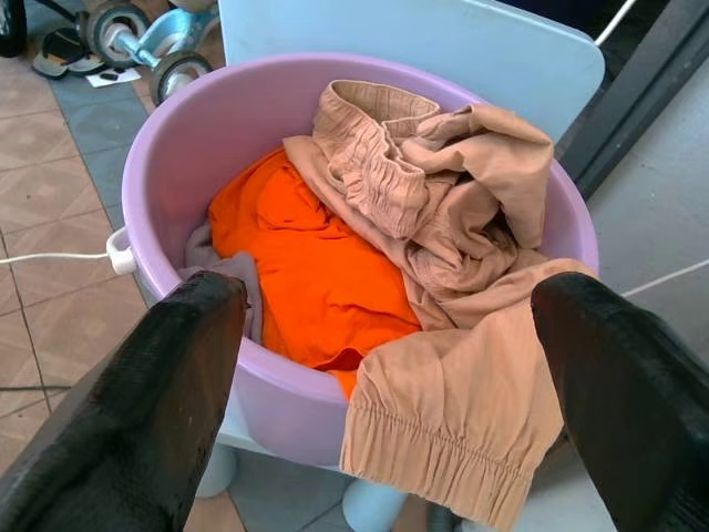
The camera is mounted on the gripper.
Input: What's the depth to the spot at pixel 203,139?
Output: About 33.8cm.
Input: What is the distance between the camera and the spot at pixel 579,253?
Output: About 33.5cm.
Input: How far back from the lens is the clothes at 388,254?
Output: About 34.2cm.
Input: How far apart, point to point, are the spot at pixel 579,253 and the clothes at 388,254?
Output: About 14.5cm.
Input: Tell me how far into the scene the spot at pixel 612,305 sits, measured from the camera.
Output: About 8.0cm.
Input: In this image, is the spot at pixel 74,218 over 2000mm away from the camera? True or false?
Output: False.
